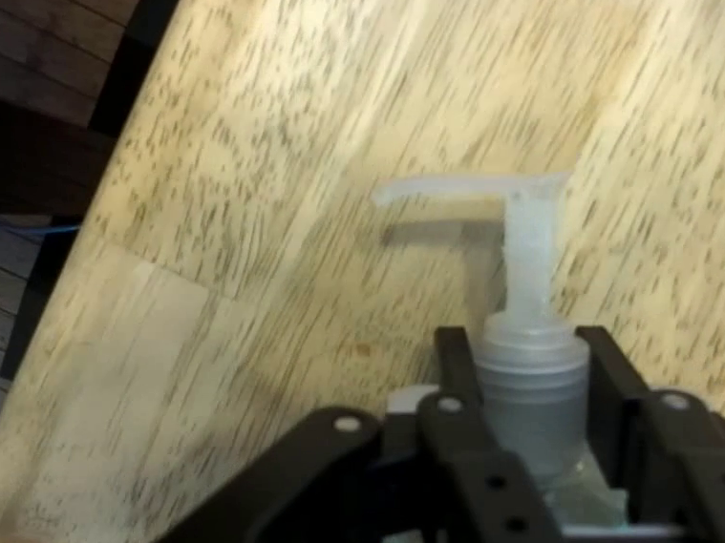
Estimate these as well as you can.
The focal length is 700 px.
10 cm: is point (x=538, y=290) farther than that from the camera? (yes/no)
Yes.

9 cm: is point (x=644, y=436) farther than that from the camera? (yes/no)
Yes.

42 cm: is point (x=361, y=258) farther than that from the camera? (yes/no)
No.

40 cm: is point (x=670, y=379) farther than that from the camera? (yes/no)
No.

10 cm: is point (x=325, y=41) farther than that from the camera? (yes/no)
Yes.

200 cm: is point (x=12, y=273) farther than that from the camera? (yes/no)
No.

What's the camera's distance to point (x=625, y=296)? Answer in cm. Reply in plain English.
Maybe 18.6 cm.

Estimate, in the real 3D scene, the distance from point (x=325, y=41) to point (x=625, y=296). Answer in cm. Reply in plain English.
About 10.3 cm.

